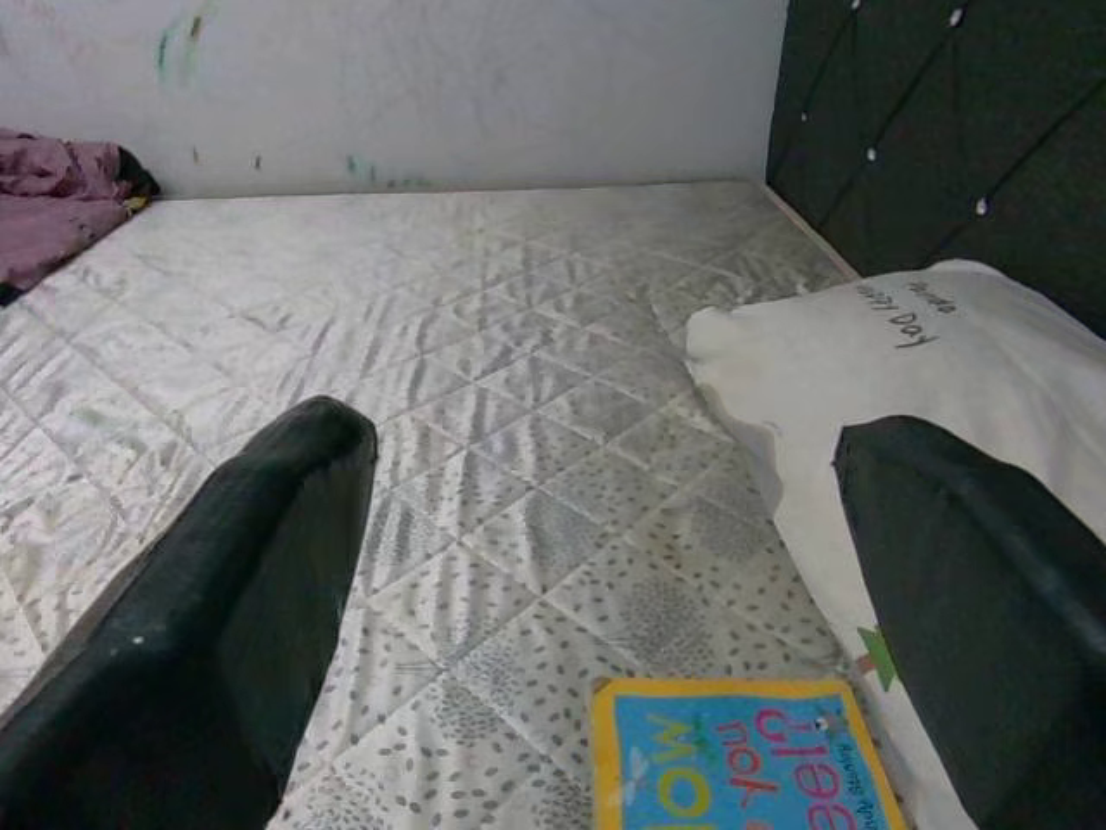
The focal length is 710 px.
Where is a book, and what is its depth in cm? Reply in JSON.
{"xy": [742, 754], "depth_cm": 46.5}
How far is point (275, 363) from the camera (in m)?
0.89
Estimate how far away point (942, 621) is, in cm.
7.9
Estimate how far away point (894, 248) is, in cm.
96.2
